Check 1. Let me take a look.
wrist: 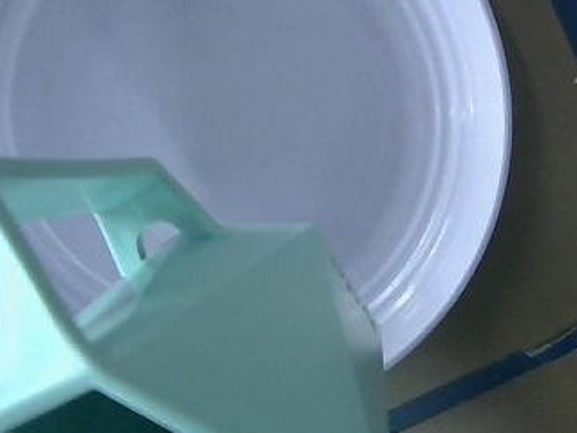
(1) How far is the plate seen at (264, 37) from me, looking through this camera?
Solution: 0.285 meters
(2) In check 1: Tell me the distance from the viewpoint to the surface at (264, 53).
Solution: 0.286 meters
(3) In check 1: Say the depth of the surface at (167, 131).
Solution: 0.293 meters
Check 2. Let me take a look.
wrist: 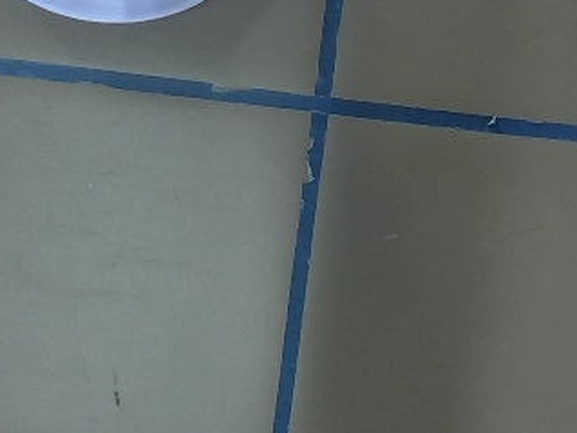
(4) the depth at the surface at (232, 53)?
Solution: 0.487 meters
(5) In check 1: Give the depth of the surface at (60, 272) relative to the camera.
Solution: 0.300 meters
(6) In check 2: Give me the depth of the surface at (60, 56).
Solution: 0.488 meters
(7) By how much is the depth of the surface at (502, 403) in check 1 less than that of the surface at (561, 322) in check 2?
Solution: 0.197 meters
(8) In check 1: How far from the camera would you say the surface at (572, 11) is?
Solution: 0.283 meters
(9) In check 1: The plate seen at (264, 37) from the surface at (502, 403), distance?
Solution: 0.162 meters
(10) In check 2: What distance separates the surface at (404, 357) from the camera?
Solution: 0.519 meters
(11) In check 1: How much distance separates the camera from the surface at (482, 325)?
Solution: 0.310 meters
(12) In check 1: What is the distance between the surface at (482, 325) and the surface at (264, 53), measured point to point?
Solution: 0.127 meters
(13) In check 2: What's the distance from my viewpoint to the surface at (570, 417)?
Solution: 0.525 meters
